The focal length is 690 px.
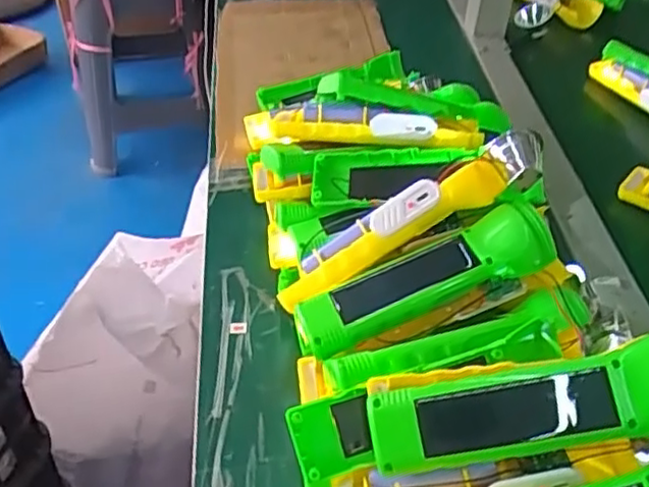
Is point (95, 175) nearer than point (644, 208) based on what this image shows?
No

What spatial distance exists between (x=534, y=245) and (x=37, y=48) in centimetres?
236.7

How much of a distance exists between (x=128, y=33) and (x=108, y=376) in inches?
49.00

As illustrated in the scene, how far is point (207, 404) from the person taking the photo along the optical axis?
457 mm

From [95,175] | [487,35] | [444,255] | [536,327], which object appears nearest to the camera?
[536,327]

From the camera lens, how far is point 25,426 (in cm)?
77.8

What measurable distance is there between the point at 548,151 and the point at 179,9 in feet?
3.633

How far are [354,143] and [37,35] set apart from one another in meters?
2.187

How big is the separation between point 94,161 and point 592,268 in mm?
1613

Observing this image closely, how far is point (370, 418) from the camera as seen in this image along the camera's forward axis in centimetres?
34.7

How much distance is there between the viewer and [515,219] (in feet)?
1.419

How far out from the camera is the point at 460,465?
0.337m

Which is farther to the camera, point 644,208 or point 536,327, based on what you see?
point 644,208

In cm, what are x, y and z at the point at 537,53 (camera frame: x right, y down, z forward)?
(26.3, -23.5, 85.4)

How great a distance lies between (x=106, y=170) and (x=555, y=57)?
1374mm

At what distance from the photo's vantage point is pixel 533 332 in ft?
1.275

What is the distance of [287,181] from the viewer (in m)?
0.541

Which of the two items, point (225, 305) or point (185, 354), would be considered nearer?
point (225, 305)

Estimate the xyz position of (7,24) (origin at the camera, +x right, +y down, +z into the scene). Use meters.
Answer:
(-1.126, -0.776, 2.449)

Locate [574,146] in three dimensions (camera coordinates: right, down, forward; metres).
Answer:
(0.280, -0.109, 0.774)

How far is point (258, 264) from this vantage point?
0.547 m

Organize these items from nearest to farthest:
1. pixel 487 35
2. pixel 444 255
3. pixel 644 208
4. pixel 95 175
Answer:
pixel 444 255 < pixel 644 208 < pixel 487 35 < pixel 95 175

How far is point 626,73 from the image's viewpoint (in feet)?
2.353
